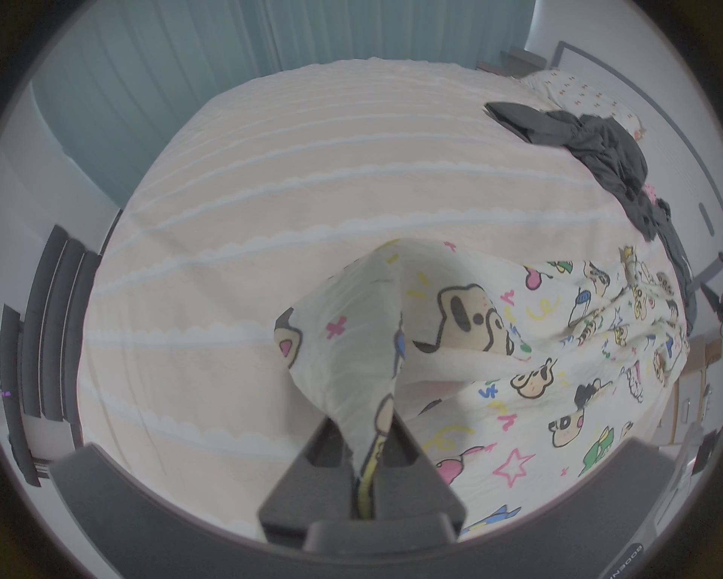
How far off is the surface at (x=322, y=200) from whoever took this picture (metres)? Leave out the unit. 0.171
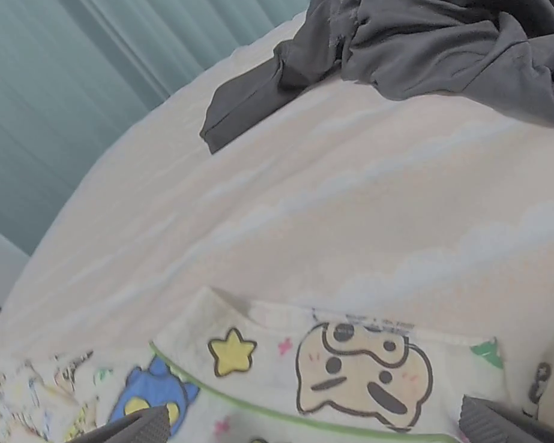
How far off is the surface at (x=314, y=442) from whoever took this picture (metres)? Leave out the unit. 0.089
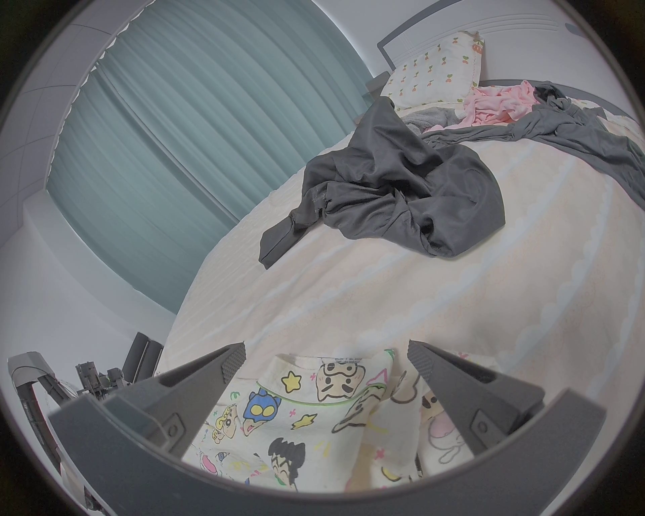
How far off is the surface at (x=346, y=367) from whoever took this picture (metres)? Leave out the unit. 0.140
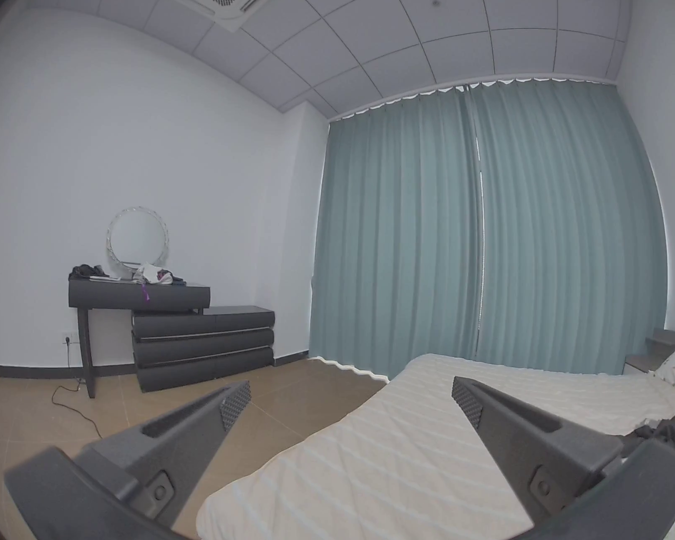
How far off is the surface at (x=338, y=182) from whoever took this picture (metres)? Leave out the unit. 2.295
